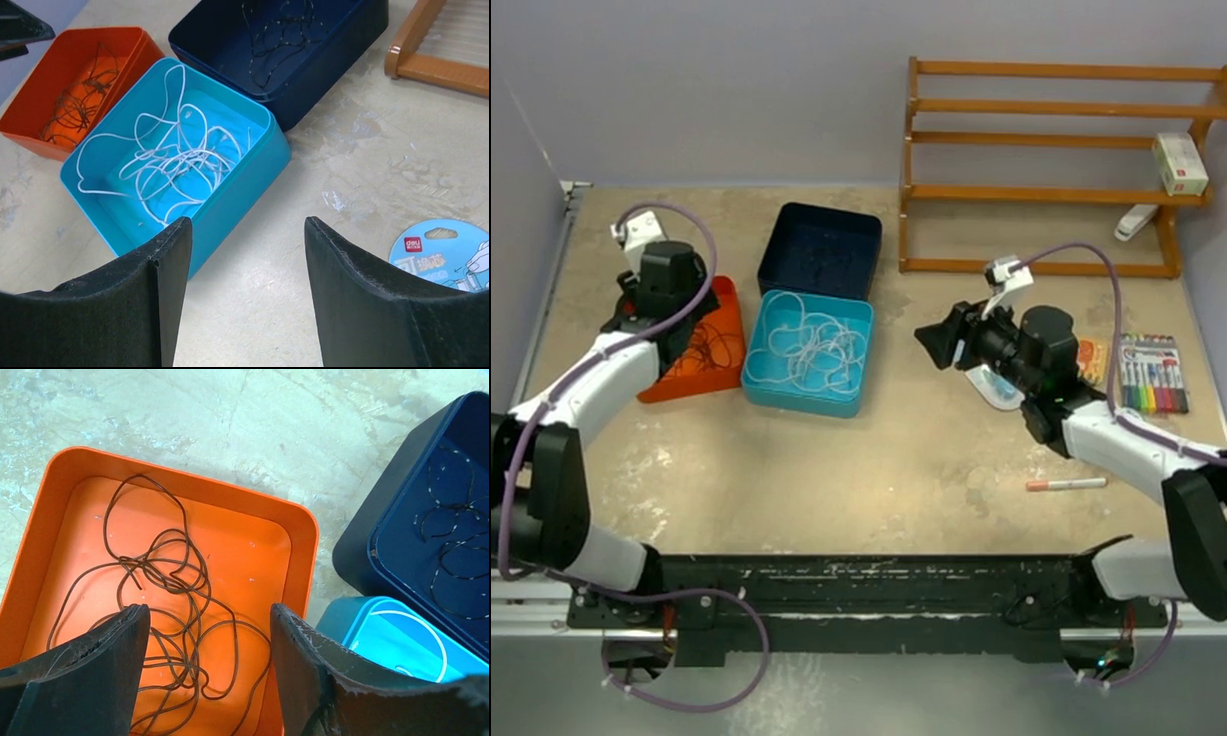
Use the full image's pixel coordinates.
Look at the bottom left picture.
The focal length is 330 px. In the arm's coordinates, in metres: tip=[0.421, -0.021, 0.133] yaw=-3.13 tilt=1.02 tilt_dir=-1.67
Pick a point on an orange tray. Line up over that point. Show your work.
Orange tray: at (18, 576)
Spot straight below the gripper: (189, 613)
Gap right in the picture ≈ -0.108 m
Gap up in the picture ≈ 0.020 m
Picture right, in the arm's axes = (cos(yaw), sin(yaw)) = (cos(-3.13), sin(-3.13)) = (-1.000, -0.012)
Picture up, in the arm's axes = (-sin(yaw), cos(yaw)) = (0.012, -1.000)
Move = gap right × picture right + gap up × picture up = -0.108 × (-1.000, -0.012) + 0.020 × (0.012, -1.000) = (0.108, -0.019) m
Target = tip + move = (0.421, -0.021) + (0.108, -0.019) = (0.529, -0.040) m
Distance to move = √(0.108² + (-0.019)²) = 0.110 m
Lined up before moving (within 0.02 m)? 0.110 ≥ 0.02, so no
